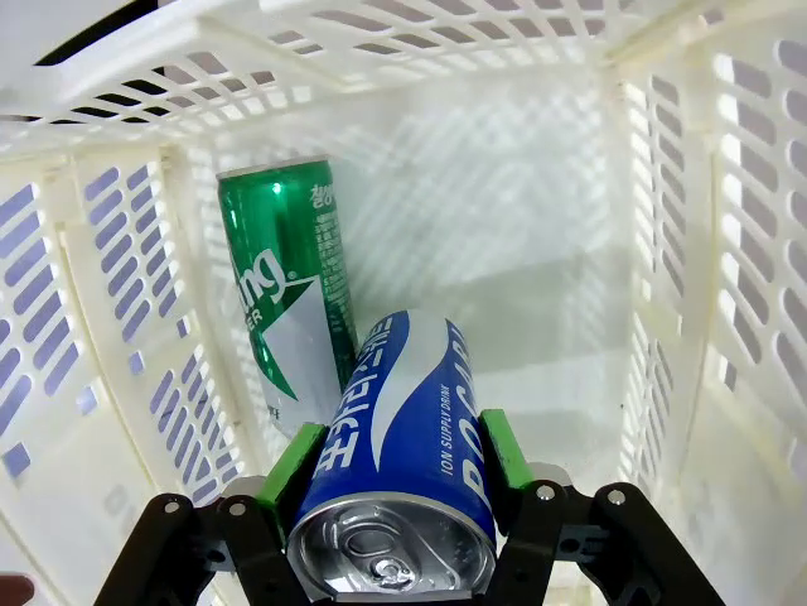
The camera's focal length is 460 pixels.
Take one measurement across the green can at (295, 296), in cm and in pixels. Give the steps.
Real size ≈ 4.8 cm
Endpoints: (242, 307), (347, 287)
Size in pixels = √((347 - 242)² + (307 - 287)²) = 107 px
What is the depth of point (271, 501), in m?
0.10
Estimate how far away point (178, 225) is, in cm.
22.8
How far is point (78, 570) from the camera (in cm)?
13.0
